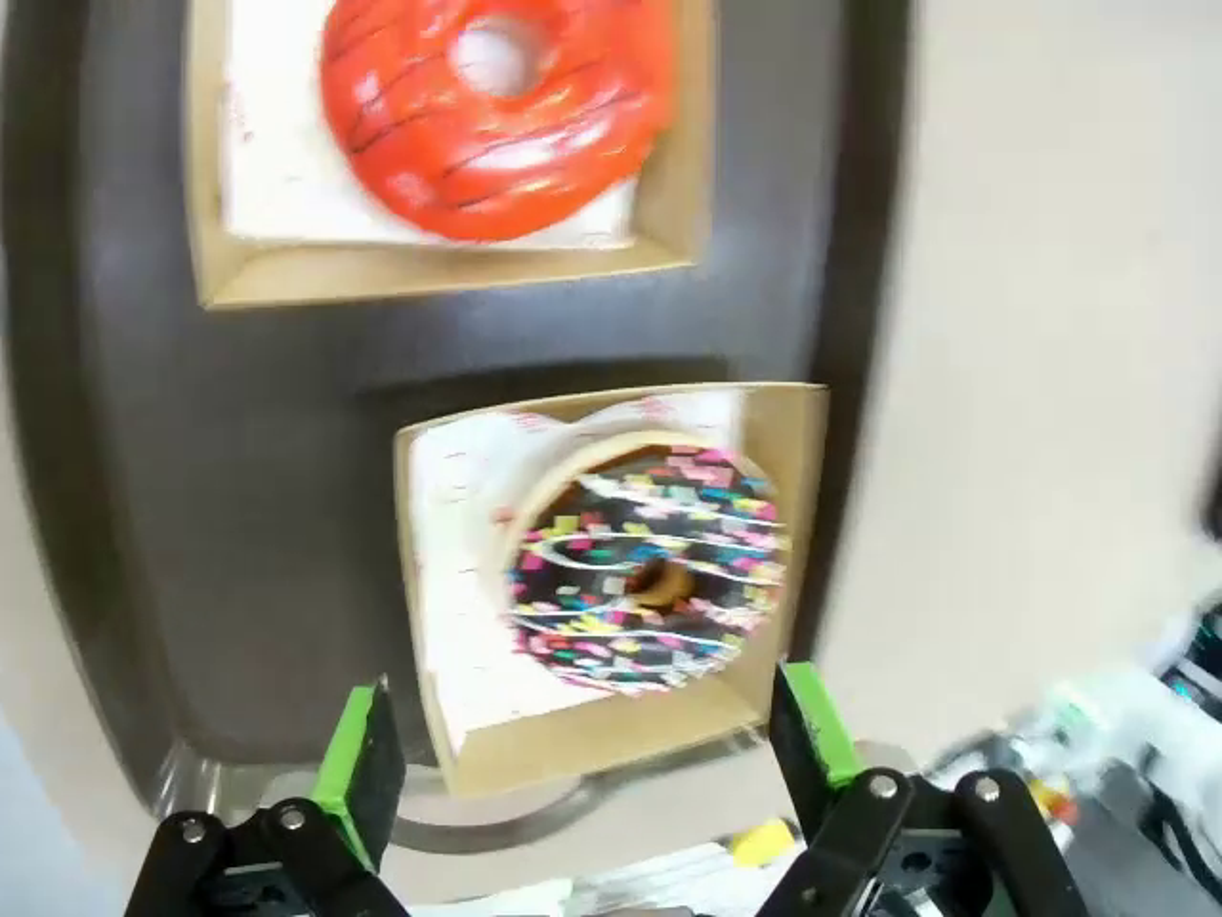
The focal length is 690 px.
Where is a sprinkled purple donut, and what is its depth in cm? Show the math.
Pixel: (676, 514)
Opposite edges: (514, 611), (784, 528)
Span in pixels = sqrt((784 - 514)**2 + (611 - 528)**2) = 282 px
Actual span ~ 9.5 cm
Distance = focal length * actual span / span in pixels = 690 * 9.5 / 282 = 23.2 cm
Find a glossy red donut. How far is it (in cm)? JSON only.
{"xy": [468, 163], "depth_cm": 15.7}
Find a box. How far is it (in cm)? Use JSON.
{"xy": [239, 276], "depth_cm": 17.1}
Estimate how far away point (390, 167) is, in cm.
15.3
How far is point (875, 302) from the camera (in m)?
0.23
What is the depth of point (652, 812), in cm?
33.1
